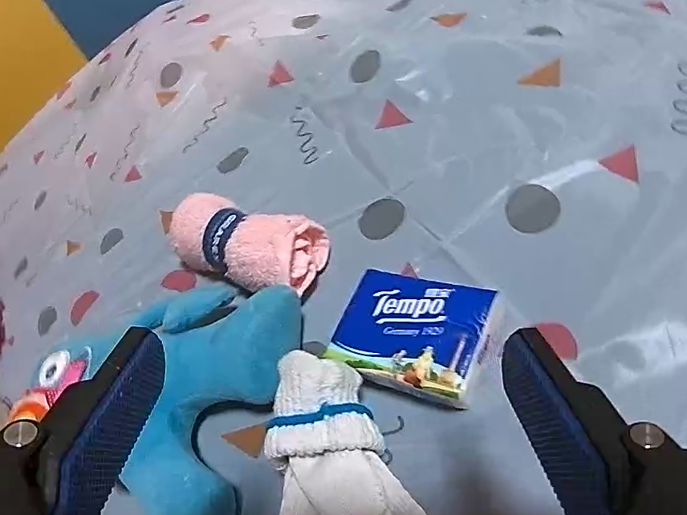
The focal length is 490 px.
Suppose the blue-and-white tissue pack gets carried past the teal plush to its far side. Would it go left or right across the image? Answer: left
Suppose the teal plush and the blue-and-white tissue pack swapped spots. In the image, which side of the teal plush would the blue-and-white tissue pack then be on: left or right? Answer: left
